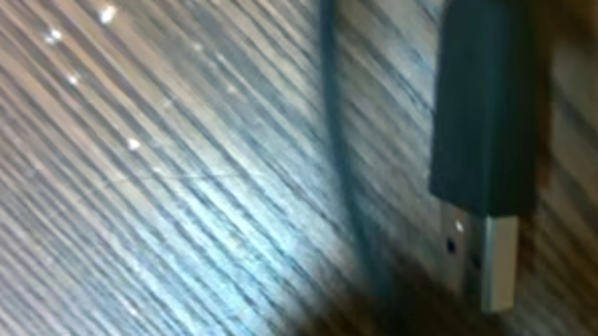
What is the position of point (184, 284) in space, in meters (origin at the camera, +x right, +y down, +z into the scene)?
(-0.018, 0.019, 0.111)

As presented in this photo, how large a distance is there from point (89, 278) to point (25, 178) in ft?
0.065

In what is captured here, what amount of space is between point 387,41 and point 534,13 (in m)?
0.020

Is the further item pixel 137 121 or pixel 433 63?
pixel 137 121

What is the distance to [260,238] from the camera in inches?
4.06

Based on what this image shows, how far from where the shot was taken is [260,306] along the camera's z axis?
106 millimetres

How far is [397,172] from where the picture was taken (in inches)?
3.61

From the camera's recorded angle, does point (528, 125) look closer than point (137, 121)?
Yes

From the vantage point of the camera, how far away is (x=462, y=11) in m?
0.082

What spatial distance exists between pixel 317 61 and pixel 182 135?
0.083ft

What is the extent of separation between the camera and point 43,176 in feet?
0.384

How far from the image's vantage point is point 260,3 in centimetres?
9.4

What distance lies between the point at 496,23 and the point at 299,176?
36 mm

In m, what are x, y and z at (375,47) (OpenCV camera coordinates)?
(0.011, -0.016, 0.089)

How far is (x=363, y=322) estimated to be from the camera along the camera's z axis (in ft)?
0.326

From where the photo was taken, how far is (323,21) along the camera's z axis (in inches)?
3.58

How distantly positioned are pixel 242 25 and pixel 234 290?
0.137 feet

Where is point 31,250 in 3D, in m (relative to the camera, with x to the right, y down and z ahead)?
(-0.046, 0.015, 0.122)

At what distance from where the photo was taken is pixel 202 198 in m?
0.106

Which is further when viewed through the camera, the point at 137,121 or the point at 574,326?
the point at 137,121

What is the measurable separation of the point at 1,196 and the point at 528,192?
0.090 metres
